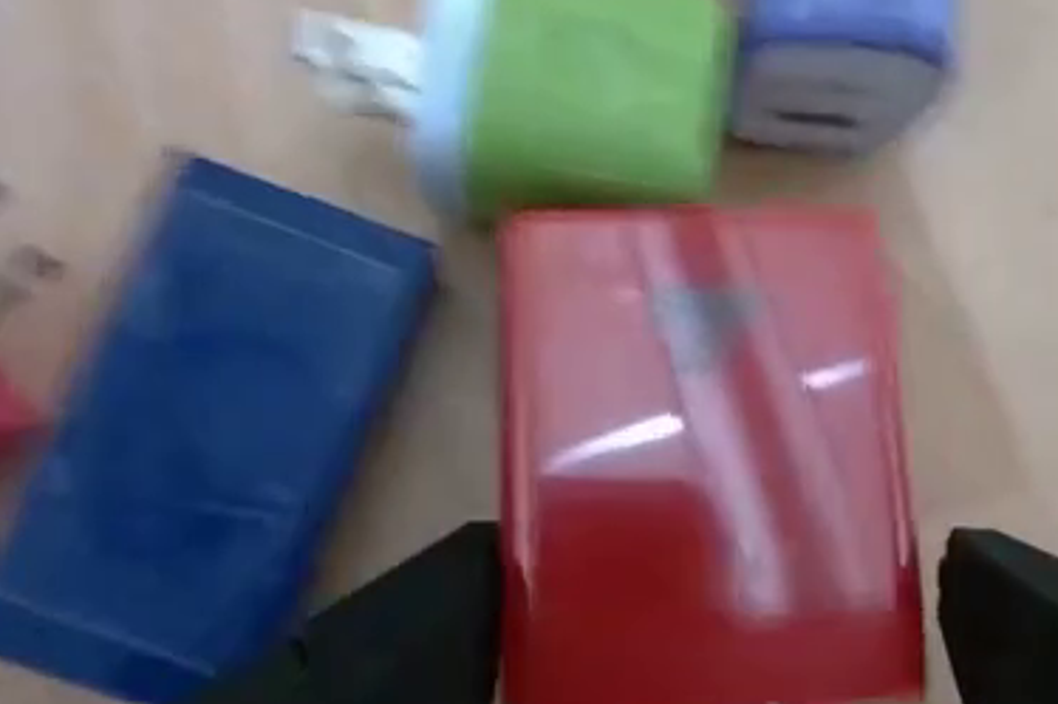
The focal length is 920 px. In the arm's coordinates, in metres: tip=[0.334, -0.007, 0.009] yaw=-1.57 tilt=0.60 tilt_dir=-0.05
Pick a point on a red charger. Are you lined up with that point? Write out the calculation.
Red charger: pixel (708, 453)
Where the gripper would land if lowered vertically: (719, 556)
Offset right in the picture ≈ -0.003 m
Offset up in the picture ≈ 0.009 m
Picture right, in the arm's axes = (cos(yaw), sin(yaw)) = (cos(-1.57), sin(-1.57)) = (0.001, -1.000)
Picture up, in the arm's axes = (-sin(yaw), cos(yaw)) = (1.000, 0.001)
Move = offset right * picture right + offset up * picture up = -0.003 * (0.001, -1.000) + 0.009 * (1.000, 0.001) = (0.009, 0.003) m
Goal = tip + move = (0.334, -0.007) + (0.009, 0.003) = (0.343, -0.004) m
Length of the move = sqrt(0.009^2 + 0.003^2) = 0.009 m
Lined up (within 0.02 m)? 0.009 < 0.02, so yes
